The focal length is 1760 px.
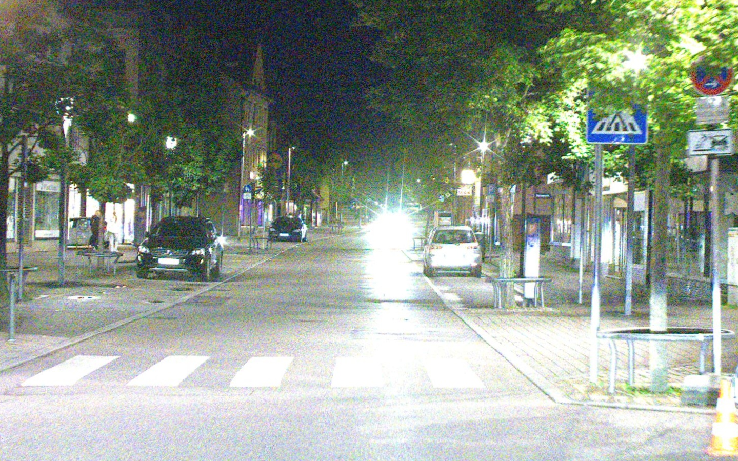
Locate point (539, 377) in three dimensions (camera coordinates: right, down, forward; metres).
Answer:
(1.81, 1.55, 18.63)

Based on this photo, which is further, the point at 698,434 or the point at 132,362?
the point at 132,362

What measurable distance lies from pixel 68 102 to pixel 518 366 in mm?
16291

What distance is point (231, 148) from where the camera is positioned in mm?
69296

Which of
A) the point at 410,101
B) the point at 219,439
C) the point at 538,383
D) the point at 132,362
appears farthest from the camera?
the point at 410,101

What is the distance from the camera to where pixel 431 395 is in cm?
1652

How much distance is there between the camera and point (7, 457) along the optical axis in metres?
12.0

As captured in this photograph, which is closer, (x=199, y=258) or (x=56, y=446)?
(x=56, y=446)

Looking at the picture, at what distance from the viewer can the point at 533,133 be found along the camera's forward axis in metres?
31.4

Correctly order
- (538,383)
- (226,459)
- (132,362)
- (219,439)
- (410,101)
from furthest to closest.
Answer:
(410,101)
(132,362)
(538,383)
(219,439)
(226,459)

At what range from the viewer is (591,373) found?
1898 cm

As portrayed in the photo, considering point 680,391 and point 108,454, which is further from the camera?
point 680,391

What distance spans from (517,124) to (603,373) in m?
16.2

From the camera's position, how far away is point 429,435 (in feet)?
43.2

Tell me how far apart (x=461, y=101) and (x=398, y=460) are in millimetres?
19908

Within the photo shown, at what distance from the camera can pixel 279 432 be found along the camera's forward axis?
13.5 m

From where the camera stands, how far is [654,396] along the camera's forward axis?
16144mm

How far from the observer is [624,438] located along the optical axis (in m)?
13.1

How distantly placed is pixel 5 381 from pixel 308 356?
4796 millimetres

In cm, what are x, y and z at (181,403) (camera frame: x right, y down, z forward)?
(-167, 154, 1568)

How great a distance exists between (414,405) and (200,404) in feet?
6.26

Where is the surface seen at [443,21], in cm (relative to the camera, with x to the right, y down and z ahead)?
(139, -386, 3268)

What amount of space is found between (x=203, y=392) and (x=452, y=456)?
5249 mm
